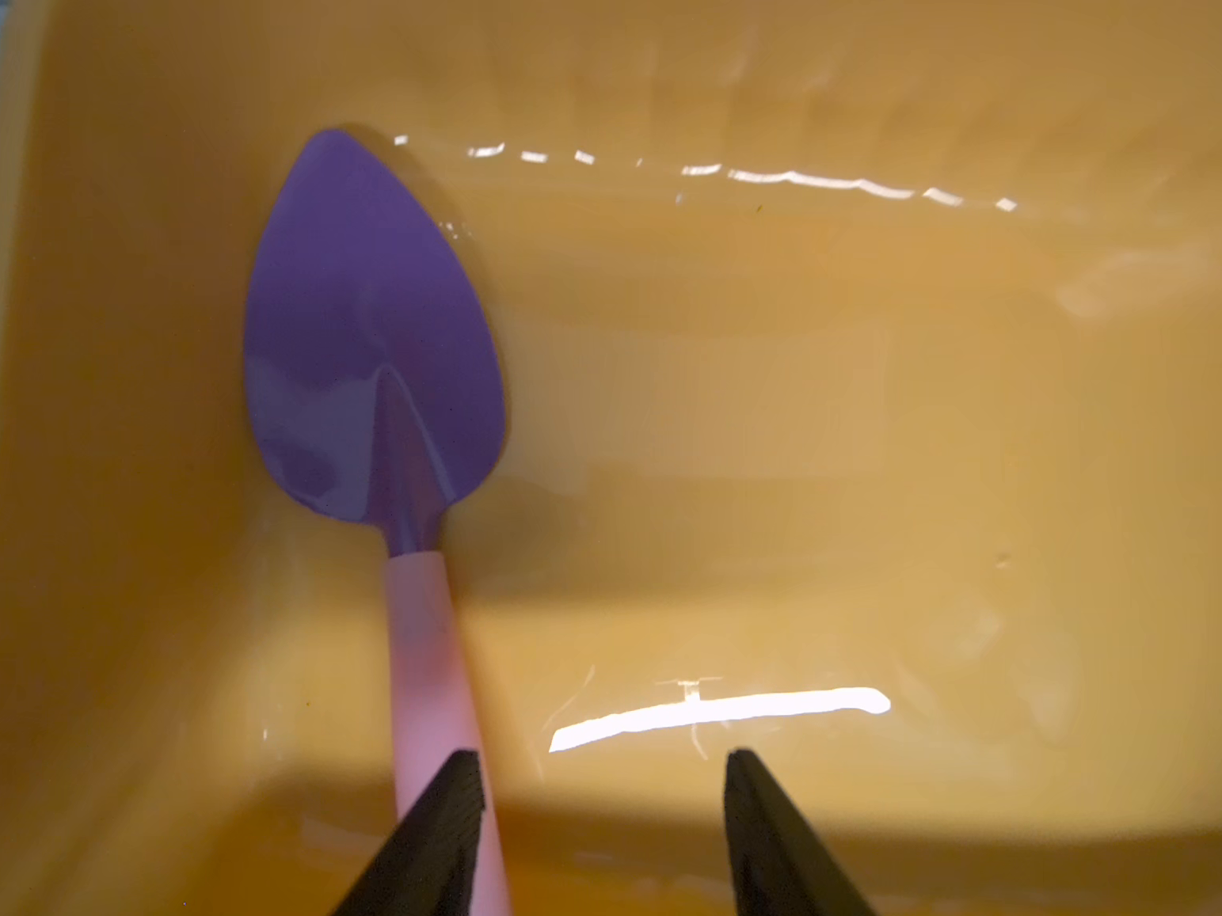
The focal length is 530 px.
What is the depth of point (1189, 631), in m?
0.165
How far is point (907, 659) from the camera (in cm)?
16.5
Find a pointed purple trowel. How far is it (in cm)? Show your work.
Location: (374, 390)
Edges: (294, 498), (504, 421)
Apparent span = √((504 - 294)² + (498 - 421)²) = 224 px
Physical span ≈ 6.5 cm
Distance from the camera = focal length · physical span / apparent span = 530 · 6.5 / 224 = 15.4 cm
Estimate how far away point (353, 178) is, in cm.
15.1
